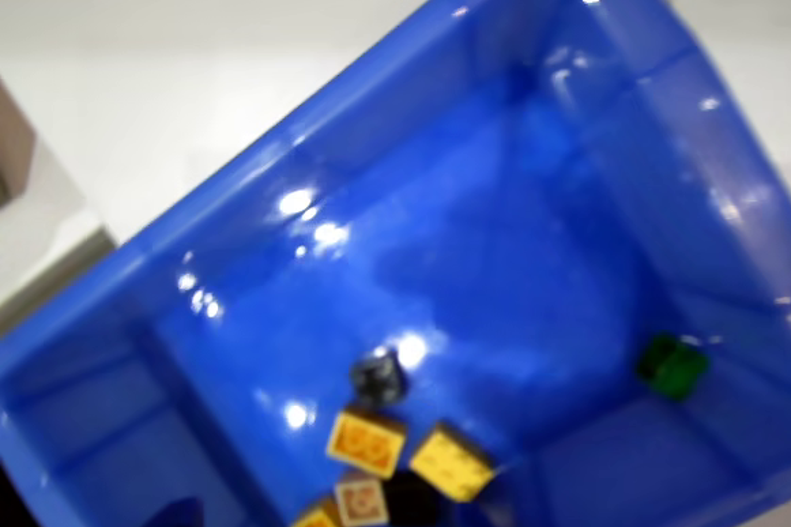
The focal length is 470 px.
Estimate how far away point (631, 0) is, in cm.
10.6
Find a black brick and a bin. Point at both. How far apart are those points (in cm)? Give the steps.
Black brick: pixel (409, 499), depth ≈ 18.1 cm
Bin: pixel (708, 181), depth ≈ 10.8 cm
Gap across the image ≈ 12.9 cm
Depth gap = 18.1 - 10.8 = 7.3 cm
Straight-line distance = sqrt(gap across the image^2 + depth gap^2) = sqrt(12.9^2 + 7.3^2) = 14.8 cm
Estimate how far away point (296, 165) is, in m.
0.136
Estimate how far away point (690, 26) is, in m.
0.165
